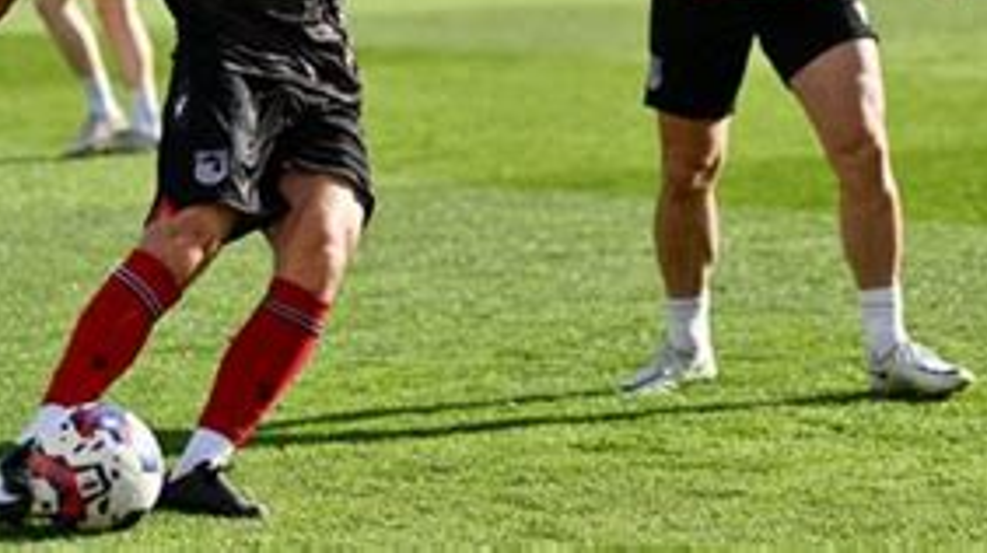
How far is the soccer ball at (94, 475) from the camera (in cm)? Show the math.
Edge pixels: (26, 468), (165, 468)
Actual size ≈ 31.0 cm
Size in pixels = 165 - 26 = 139 px
Focal length ≈ 3680 px
Depth = focal length · actual size / size in pixels = 3680 · 31.0 / 139 = 820.7 cm
